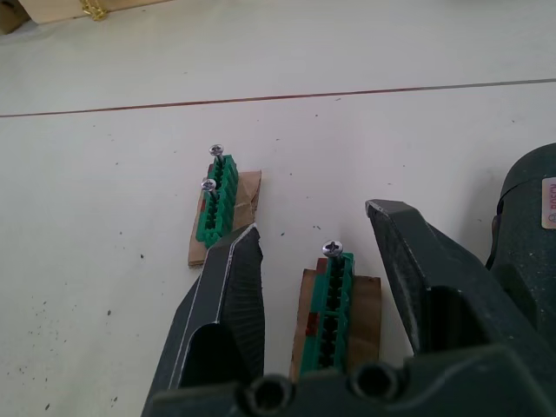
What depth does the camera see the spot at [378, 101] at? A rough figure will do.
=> Close to 18 cm.
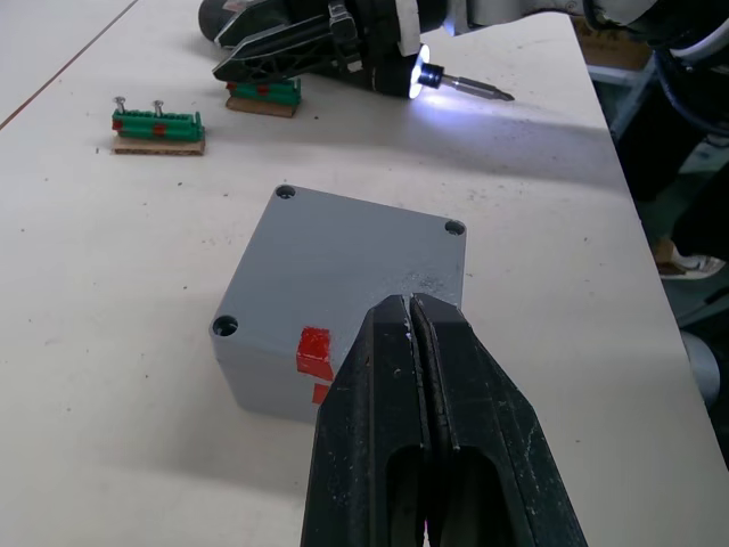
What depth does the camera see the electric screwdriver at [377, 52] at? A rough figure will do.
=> Close to 28 cm.
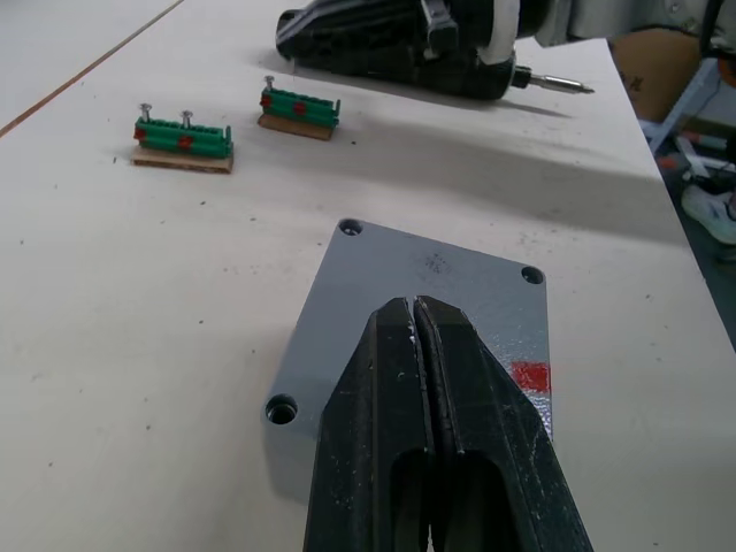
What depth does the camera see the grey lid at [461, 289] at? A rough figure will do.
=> Close to 14 cm.
